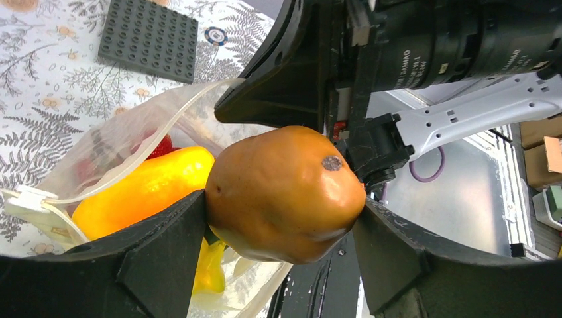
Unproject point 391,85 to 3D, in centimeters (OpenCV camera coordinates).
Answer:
(6.3, -4.5, 16.4)

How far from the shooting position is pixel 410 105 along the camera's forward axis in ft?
2.177

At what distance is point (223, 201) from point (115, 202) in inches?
5.07

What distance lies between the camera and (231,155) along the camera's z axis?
0.433 feet

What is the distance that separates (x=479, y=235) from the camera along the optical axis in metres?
0.599

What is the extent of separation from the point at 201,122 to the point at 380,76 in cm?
32.8

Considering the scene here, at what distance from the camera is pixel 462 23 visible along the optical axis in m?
0.141

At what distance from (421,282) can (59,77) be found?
1.529 feet

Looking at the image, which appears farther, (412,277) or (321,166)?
(321,166)

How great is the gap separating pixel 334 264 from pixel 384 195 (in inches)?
6.70

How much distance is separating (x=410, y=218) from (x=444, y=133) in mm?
232

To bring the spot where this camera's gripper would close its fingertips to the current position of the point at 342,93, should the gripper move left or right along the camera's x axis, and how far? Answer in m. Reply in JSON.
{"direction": "right", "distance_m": 0.036}

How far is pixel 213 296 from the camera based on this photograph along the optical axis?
222 millimetres

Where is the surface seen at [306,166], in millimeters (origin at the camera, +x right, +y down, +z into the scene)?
(9, 2, 111)

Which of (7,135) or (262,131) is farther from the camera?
(262,131)

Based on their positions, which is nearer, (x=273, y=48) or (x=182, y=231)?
(x=182, y=231)

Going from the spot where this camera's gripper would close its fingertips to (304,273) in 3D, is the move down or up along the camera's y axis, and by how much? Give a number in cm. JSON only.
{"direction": "down", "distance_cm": 14.2}

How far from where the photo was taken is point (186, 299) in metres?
0.115

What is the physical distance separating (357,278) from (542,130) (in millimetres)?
2776

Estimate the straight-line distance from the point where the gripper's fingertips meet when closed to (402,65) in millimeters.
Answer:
97

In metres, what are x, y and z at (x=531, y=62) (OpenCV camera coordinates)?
(0.136, -0.054, 0.154)

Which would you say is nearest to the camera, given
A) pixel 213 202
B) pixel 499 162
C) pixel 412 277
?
pixel 412 277

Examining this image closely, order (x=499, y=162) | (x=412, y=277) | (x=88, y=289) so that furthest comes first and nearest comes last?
1. (x=499, y=162)
2. (x=412, y=277)
3. (x=88, y=289)

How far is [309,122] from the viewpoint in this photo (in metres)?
0.202

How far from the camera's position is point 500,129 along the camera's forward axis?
2.646 feet

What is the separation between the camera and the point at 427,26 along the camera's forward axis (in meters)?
0.142

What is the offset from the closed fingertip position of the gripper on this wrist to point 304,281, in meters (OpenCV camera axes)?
(0.034, 0.151, 0.256)
